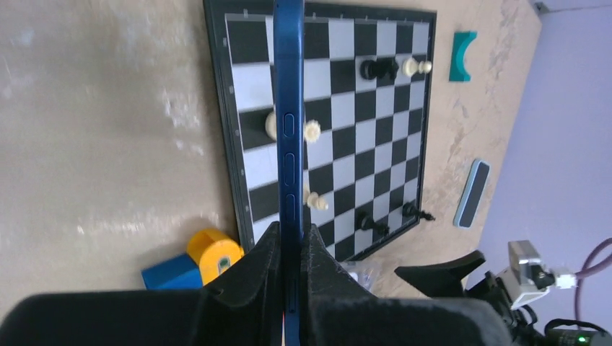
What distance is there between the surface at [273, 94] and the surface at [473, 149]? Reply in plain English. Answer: The surface at [273, 94] and the surface at [473, 149] sit about 522 mm from each other.
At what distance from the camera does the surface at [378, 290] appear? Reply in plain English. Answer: The distance between the lens and the surface at [378, 290] is 523 mm.
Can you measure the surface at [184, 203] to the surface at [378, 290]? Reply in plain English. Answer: As the crow flies, the surface at [184, 203] to the surface at [378, 290] is 380 mm.
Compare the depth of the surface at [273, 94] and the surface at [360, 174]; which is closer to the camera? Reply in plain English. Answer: Of the surface at [273, 94] and the surface at [360, 174], the lower depth value goes to the surface at [273, 94].
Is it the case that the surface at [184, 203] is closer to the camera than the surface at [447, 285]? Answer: yes
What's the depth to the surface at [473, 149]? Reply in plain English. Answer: The z-distance from the camera to the surface at [473, 149] is 640 mm.
